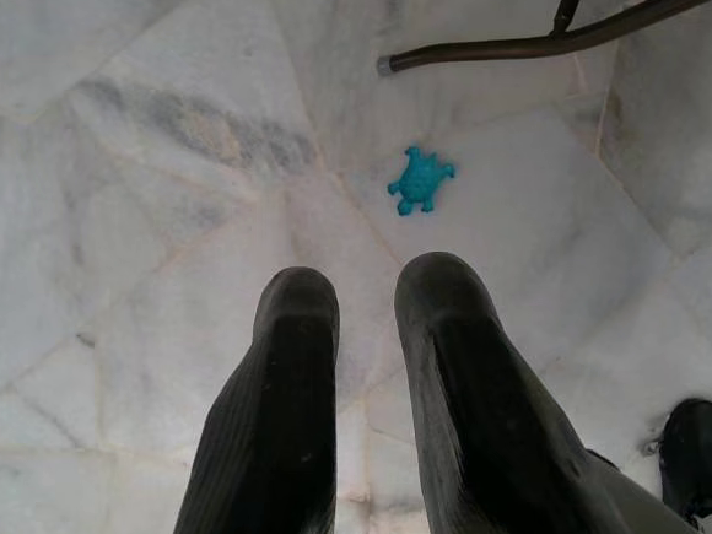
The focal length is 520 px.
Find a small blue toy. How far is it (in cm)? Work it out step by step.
Position in the image: (419, 181)
Edges: (399, 212), (436, 153)
Size in the image = sqrt((436 - 399)^2 + (212 - 153)^2) = 70 px
Real size ≈ 9.4 cm
Distance = focal length * real size / size in the image = 520 * 9.4 / 70 = 69.8 cm
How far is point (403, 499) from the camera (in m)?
0.678
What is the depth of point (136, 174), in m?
0.777
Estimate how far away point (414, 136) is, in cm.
70.5
